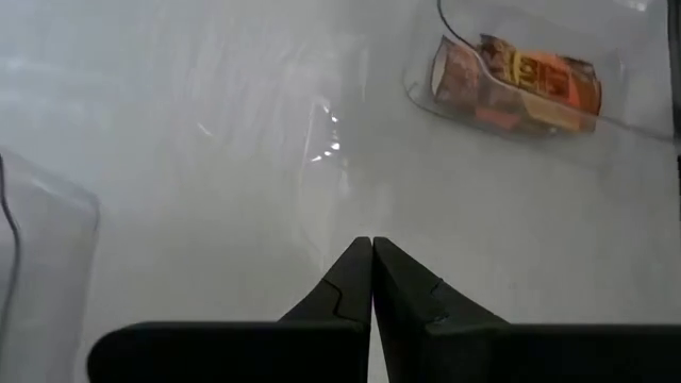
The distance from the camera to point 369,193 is 303 mm.
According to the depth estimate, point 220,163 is 289 mm from the camera.
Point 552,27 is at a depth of 366 mm.
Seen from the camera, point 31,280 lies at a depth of 253 mm.
